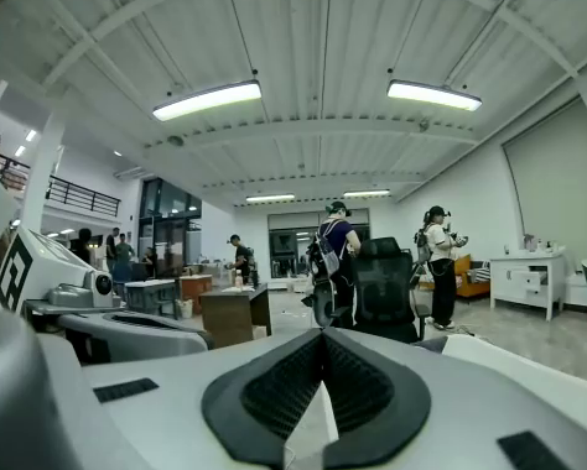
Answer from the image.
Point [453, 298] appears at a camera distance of 165.5 cm.
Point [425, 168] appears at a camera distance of 363.5 cm.
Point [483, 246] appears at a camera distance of 233.8 cm.
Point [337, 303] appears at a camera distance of 163.9 cm.
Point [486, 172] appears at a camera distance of 215.8 cm.
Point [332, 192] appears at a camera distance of 460.9 cm.
